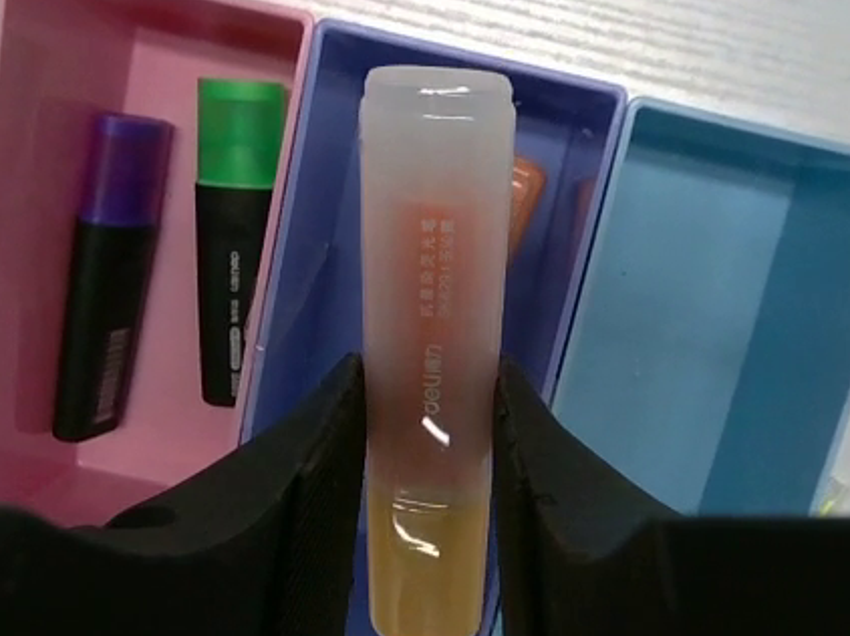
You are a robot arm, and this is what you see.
How far left or right should I steer the arm to line up with the green-capped dark marker at 228,246? No need to be exact. Answer: Left 7 cm
Does the purple marker at 113,278 lie left or right of the jaws? Answer: Left
How much does the wrist need to advance for the fingertips to be even with the pink bin at 25,95? No need to be exact. Answer: 8 cm
how much do we shift the wrist sideways to center the fingers on the blue bin at 289,256
No need to be exact. Answer: Left 4 cm
Would the gripper still be short of the purple marker at 113,278 after advancing 5.7 cm in the direction it points? Answer yes or no. Answer: Yes
Fingertips: closer than 30 cm to the teal bin at 728,316? Answer yes or no. Answer: Yes
